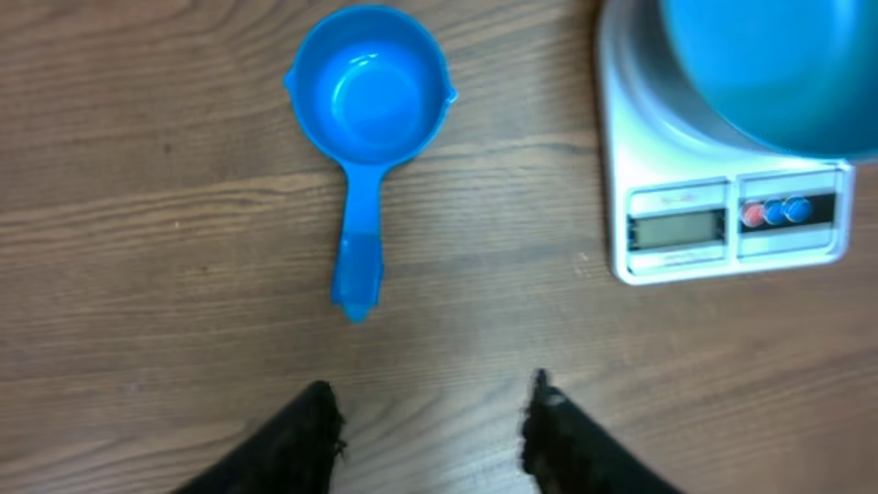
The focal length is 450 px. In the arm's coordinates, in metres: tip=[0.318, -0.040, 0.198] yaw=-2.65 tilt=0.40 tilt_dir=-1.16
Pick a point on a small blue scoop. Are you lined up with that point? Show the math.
Small blue scoop: at (366, 81)
Spot straight below the gripper: (428, 279)
Gap right in the picture ≈ -0.041 m
Gap up in the picture ≈ 0.127 m
Picture right, in the arm's axes = (cos(yaw), sin(yaw)) = (cos(-2.65), sin(-2.65)) = (-0.882, -0.472)
Picture up, in the arm's axes = (-sin(yaw), cos(yaw)) = (0.472, -0.882)
Move = gap right · picture right + gap up · picture up = -0.041 · (-0.882, -0.472) + 0.127 · (0.472, -0.882) = (0.096, -0.093) m
Target = tip + move = (0.318, -0.040) + (0.096, -0.093) = (0.414, -0.133) m
Distance to move = √(0.096² + (-0.093)²) = 0.134 m
Lined up (within 0.02 m)? 0.134 ≥ 0.02, so no
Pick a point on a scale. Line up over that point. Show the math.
Scale: at (727, 207)
Spot straight below the gripper: (428, 279)
Gap right in the picture ≈ 0.190 m
Gap up in the picture ≈ 0.049 m
Picture right, in the arm's axes = (cos(yaw), sin(yaw)) = (cos(-2.65), sin(-2.65)) = (-0.882, -0.472)
Picture up, in the arm's axes = (-sin(yaw), cos(yaw)) = (0.472, -0.882)
Move = gap right · picture right + gap up · picture up = 0.190 · (-0.882, -0.472) + 0.049 · (0.472, -0.882) = (-0.144, -0.133) m
Target = tip + move = (0.318, -0.040) + (-0.144, -0.133) = (0.174, -0.173) m
Distance to move = √((-0.144)² + (-0.133)²) = 0.196 m
Lined up to begin with (within 0.02 m)? 0.196 ≥ 0.02, so no
